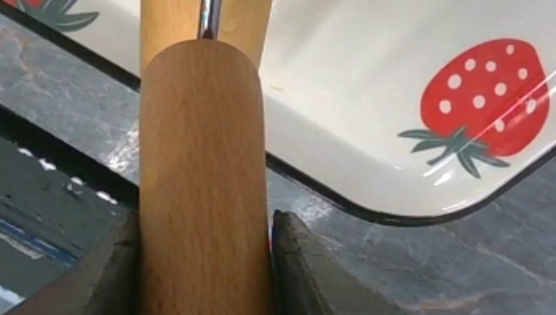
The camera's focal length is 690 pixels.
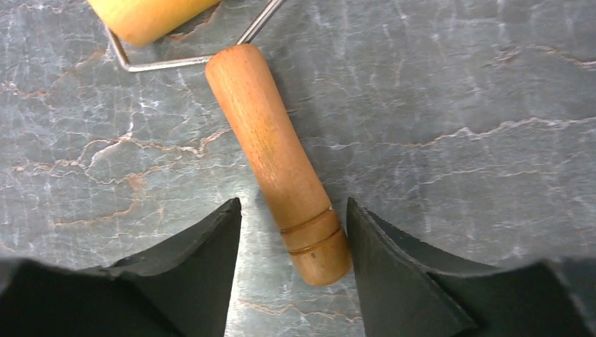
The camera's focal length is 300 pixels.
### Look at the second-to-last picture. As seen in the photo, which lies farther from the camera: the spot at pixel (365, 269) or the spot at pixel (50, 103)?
The spot at pixel (365, 269).

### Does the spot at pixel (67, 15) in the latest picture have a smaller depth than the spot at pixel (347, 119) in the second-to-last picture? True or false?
True.

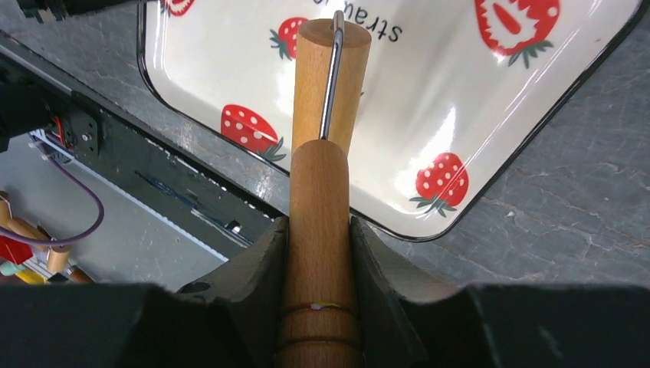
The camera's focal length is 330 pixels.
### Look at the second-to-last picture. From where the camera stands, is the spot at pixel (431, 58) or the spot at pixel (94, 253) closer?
The spot at pixel (431, 58).

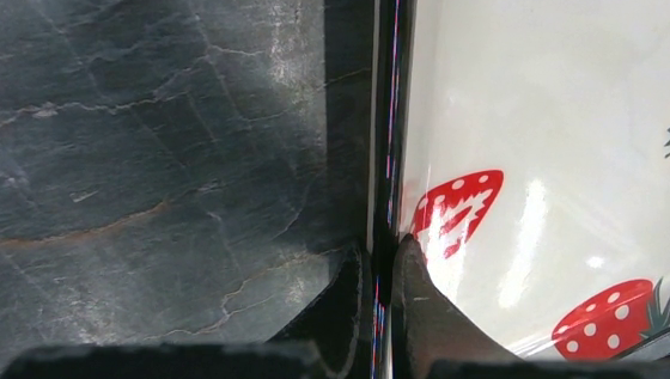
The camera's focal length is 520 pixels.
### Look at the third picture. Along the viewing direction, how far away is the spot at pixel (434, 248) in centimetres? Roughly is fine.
34 centimeters.

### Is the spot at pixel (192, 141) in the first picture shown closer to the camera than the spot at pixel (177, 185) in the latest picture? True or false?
False.

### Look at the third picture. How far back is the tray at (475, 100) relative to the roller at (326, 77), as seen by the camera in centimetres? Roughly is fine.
8 centimeters.

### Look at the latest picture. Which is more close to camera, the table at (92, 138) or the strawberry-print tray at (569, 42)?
The table.

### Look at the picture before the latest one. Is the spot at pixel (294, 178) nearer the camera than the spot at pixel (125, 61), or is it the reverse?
The spot at pixel (294, 178).

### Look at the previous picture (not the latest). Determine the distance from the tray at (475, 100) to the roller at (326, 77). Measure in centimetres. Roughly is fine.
14 centimeters.

